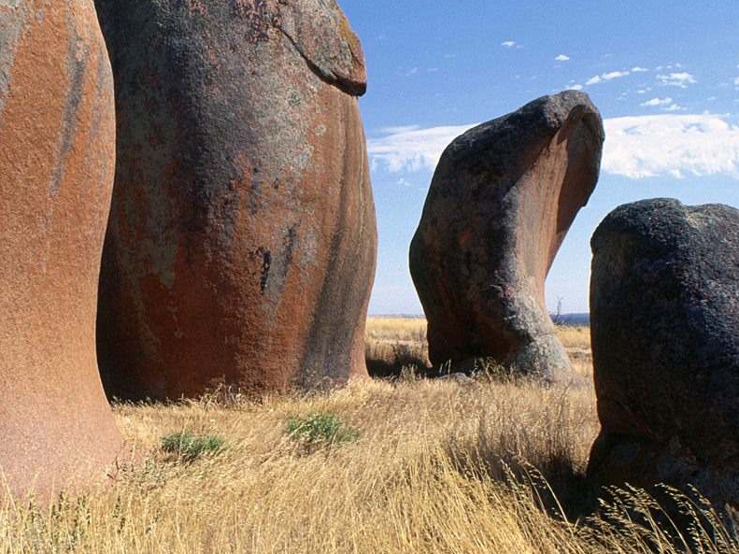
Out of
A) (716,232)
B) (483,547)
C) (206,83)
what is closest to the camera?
(483,547)

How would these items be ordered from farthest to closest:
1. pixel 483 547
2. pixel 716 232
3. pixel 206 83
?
pixel 206 83, pixel 716 232, pixel 483 547

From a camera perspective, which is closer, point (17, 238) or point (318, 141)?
point (17, 238)

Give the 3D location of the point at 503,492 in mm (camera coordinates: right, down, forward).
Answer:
(503, 830, 3820)

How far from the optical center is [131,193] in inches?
221

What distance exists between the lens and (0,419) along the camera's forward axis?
3.35 m

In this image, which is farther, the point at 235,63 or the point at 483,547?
the point at 235,63

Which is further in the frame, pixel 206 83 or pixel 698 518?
pixel 206 83

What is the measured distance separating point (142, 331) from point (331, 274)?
1.32 m

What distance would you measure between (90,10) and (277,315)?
8.57 ft

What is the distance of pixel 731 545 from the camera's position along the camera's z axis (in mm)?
3131

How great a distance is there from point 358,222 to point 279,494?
3181 millimetres

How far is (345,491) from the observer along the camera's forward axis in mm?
3695

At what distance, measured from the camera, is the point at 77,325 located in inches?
154

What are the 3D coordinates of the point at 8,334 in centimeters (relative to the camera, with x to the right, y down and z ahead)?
(-136, 22, 345)

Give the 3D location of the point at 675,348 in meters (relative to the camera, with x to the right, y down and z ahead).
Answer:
(1.02, 0.23, 3.38)

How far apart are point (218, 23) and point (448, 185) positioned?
3349mm

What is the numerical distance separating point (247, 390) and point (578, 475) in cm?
230

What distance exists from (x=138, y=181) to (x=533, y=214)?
4.45 metres

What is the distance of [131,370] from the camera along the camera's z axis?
5852 millimetres

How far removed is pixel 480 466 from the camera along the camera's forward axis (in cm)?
420

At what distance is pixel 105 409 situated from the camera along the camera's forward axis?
4097 millimetres

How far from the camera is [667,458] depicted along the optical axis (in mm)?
3476
